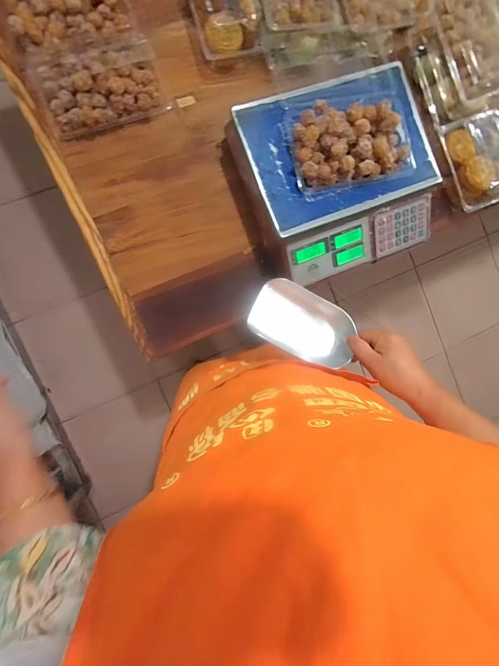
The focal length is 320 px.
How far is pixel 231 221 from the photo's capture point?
2.165 ft

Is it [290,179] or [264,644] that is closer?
[264,644]

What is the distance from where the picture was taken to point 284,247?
562 millimetres

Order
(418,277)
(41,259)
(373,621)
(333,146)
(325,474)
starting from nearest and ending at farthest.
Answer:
(373,621) < (325,474) < (333,146) < (41,259) < (418,277)

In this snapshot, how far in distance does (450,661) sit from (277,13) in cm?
76.8

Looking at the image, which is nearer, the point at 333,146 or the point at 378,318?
the point at 333,146

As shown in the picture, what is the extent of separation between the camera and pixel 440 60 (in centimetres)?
62.2

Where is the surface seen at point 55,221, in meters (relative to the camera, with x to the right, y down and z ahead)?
(-0.678, -0.389, 1.126)

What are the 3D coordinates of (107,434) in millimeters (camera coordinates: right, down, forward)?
(-543, 386, 1231)

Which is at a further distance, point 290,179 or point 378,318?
point 378,318

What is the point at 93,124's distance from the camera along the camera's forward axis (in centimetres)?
55.0

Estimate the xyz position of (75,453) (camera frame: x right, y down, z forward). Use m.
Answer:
(-0.653, 0.453, 1.207)

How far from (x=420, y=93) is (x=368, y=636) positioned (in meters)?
0.884

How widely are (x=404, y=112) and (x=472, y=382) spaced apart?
54.87 inches

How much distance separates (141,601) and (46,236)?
4.210 ft

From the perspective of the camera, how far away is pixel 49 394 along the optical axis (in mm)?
1228

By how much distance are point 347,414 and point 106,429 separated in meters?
1.217

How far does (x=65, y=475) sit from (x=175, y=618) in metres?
1.244

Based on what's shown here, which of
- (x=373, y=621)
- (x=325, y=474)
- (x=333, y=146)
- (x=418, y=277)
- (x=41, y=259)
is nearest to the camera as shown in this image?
(x=373, y=621)

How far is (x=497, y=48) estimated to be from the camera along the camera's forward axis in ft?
1.996

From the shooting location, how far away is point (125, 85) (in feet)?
1.777

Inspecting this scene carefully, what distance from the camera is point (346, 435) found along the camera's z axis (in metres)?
0.202

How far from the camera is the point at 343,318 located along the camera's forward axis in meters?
0.476
